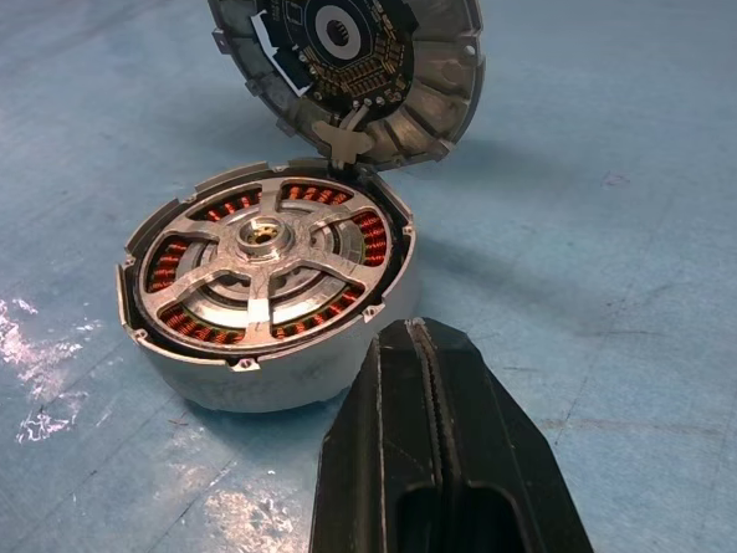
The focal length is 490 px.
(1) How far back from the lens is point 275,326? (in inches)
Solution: Approximately 5.5 in.
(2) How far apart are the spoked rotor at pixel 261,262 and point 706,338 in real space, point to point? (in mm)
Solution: I'd say 143 mm.
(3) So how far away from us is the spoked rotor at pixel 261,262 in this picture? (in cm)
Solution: 15.5 cm or so.
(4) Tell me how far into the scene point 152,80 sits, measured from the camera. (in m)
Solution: Approximately 0.351 m.
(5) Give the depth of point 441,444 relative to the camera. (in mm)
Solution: Somewhere near 67 mm.
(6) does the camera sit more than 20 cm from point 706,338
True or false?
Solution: False
